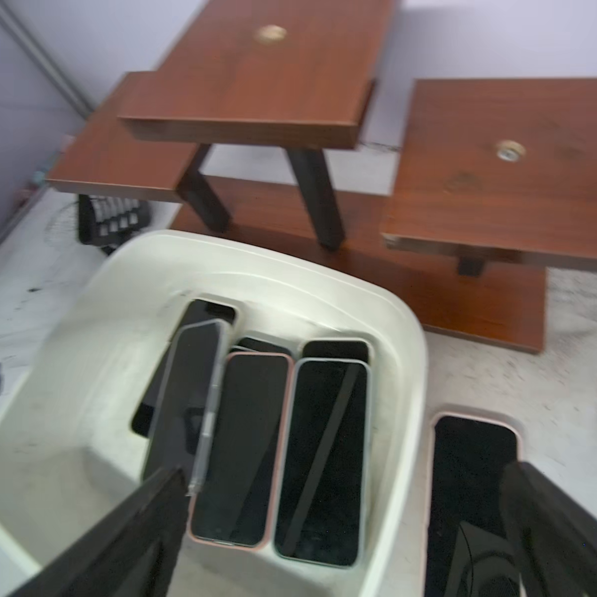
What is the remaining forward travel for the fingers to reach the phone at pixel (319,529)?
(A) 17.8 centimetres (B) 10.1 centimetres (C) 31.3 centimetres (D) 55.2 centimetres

(B) 10.1 centimetres

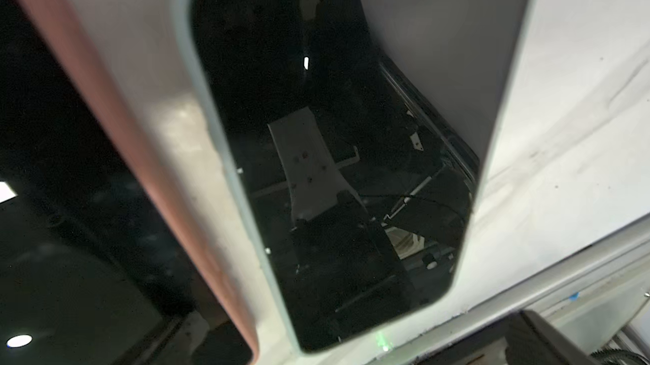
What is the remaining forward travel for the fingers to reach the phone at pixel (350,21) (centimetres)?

1.5 centimetres

